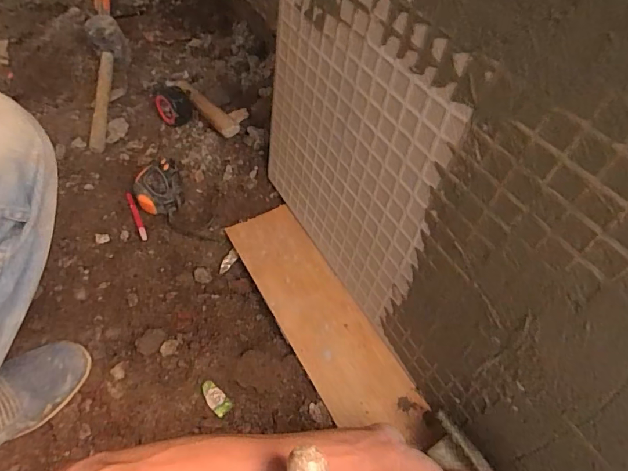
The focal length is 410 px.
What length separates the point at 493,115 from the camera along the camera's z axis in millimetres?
306

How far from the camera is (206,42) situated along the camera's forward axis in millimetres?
996

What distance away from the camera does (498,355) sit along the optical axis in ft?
1.248

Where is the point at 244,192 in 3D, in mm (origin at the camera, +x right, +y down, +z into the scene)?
(-125, -76, 741)

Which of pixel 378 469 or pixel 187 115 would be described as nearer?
pixel 378 469

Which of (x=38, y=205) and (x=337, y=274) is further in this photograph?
(x=337, y=274)

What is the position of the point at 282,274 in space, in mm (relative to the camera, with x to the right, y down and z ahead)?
(-49, 60, 638)

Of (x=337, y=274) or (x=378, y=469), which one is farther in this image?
(x=337, y=274)

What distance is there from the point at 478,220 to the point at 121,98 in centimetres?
81.9

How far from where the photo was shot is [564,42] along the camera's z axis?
0.249 meters

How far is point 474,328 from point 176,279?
453 mm

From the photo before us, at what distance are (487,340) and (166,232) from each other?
519mm

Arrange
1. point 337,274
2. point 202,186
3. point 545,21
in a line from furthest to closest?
point 202,186 > point 337,274 > point 545,21

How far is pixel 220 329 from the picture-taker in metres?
0.603

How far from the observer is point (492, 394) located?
405 mm

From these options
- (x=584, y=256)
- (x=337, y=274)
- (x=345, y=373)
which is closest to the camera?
(x=584, y=256)

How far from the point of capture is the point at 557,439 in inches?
14.01

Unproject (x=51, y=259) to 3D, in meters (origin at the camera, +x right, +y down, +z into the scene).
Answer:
(-0.408, 0.038, 0.646)

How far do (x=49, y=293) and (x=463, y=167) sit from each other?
0.612m

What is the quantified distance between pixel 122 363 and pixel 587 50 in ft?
2.003

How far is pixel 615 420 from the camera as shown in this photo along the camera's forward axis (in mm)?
303

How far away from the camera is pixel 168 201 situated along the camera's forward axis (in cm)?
71.4

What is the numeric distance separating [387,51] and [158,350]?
478mm
